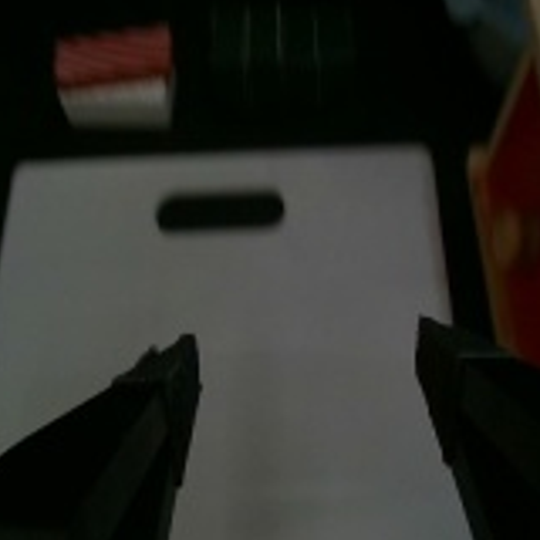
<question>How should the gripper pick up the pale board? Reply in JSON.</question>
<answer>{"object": "pale board", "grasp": "one finger through the slot near the far edge, the other over that edge", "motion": "close gently, then lift slowly", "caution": "avoid bumping the red object on the right"}</answer>
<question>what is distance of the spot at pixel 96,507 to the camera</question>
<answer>7.9 cm or so.</answer>
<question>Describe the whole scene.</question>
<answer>The scene is dark and slightly blurred, with a large white or grey board filling most of the view and black gripper fingers reaching in from the lower left and lower right. Behind the board, at the upper left, is a small block-like item with a ribbed red top and a whitish lower part. A red object with a tan, wood-like edge is partly visible on the right, and something bluish is cut off at the top right.</answer>
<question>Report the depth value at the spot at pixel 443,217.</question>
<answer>Somewhere near 33.1 cm.</answer>
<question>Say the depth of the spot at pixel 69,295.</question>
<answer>Looks like 32.2 cm.</answer>
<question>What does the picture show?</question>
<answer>A dim, blurry view past two dark gripper fingers shows a pale board with a slot-shaped handle hole, lying on a dark surface with a few other items around it.</answer>
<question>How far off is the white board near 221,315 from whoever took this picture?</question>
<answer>31.2 cm or so.</answer>
